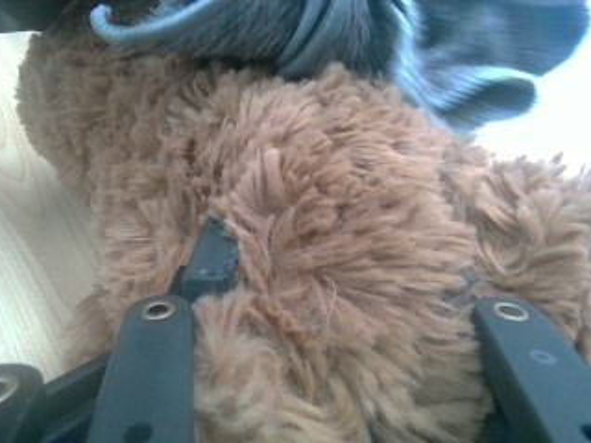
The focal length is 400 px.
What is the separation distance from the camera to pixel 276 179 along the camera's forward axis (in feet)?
0.275

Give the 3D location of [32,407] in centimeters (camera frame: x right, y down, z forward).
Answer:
(-3.6, 2.6, 5.3)

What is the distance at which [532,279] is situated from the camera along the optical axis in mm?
84

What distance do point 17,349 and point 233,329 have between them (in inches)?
5.16

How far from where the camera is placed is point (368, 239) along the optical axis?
79 millimetres

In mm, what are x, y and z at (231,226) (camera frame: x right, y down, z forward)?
(-13, 1, 84)

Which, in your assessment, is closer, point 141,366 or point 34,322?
point 141,366

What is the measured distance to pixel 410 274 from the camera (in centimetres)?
7.6

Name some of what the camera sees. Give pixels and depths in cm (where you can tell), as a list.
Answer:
- sock (399, 35)
- fur (327, 185): 8.3 cm

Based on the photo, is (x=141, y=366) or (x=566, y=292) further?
(x=566, y=292)

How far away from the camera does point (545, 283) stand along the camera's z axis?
84 mm

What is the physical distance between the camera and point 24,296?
0.170 meters

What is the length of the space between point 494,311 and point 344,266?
0.027 metres

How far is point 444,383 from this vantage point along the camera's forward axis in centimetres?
6.9

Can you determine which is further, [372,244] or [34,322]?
[34,322]

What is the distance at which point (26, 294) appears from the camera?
17.1 centimetres

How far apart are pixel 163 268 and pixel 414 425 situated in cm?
5.9

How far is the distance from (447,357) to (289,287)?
1.19 inches
